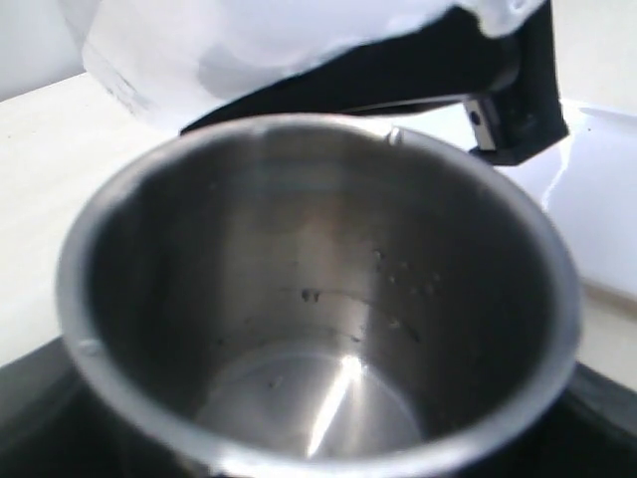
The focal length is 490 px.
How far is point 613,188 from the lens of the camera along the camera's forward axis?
27.5 centimetres

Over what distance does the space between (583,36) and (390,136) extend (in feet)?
1.691

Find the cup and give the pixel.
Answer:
(318, 298)

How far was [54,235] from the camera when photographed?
24.5 cm

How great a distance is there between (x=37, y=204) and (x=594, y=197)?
0.301 m

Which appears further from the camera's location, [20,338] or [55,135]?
[55,135]

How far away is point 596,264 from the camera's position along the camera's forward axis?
224mm

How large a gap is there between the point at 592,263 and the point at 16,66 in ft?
1.399

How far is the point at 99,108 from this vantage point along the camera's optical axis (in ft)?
1.225

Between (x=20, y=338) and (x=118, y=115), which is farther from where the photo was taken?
(x=118, y=115)

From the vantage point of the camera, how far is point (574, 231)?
24.4 cm

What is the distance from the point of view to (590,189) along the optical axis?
27.5 cm

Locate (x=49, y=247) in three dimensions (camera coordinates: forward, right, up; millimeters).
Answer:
(237, -128, -15)

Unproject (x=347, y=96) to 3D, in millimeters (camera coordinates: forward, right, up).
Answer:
(131, 8, 32)

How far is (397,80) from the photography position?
0.127m

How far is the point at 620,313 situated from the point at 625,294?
12 millimetres

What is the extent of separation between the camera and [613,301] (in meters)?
0.205

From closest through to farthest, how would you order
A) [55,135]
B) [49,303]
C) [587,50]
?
[49,303], [55,135], [587,50]
